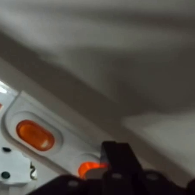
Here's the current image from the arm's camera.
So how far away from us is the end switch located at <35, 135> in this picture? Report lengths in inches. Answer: Around 6.6 in
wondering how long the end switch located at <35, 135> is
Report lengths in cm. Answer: Around 2.2 cm
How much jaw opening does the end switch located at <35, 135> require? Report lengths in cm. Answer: Around 1.2 cm
